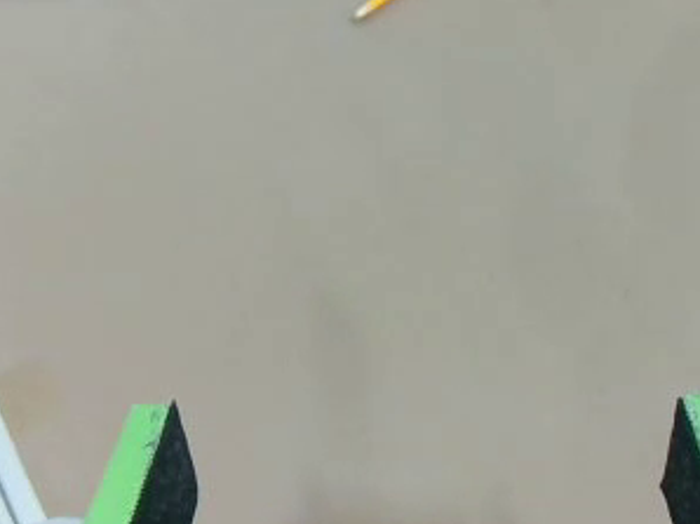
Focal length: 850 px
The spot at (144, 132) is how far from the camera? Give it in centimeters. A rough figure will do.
57 cm.
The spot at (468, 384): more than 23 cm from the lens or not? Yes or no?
Yes.
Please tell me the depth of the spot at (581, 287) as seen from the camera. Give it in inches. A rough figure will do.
21 in.
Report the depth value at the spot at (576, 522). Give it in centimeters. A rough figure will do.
48 cm.
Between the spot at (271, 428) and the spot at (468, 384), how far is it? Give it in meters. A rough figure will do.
0.12 m.
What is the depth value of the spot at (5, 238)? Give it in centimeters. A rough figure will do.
55 cm.
